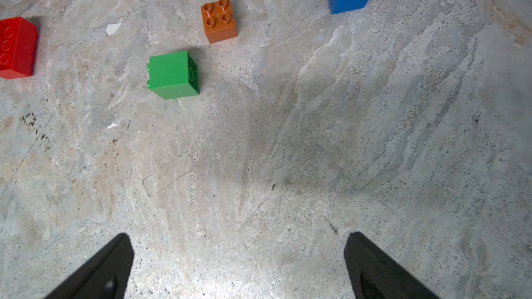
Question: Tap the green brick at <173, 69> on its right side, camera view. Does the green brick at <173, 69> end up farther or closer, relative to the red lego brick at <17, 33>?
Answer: Closer

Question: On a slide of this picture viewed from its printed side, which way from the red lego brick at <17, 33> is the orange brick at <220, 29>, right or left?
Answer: Right

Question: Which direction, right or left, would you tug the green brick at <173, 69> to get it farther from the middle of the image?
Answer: Left

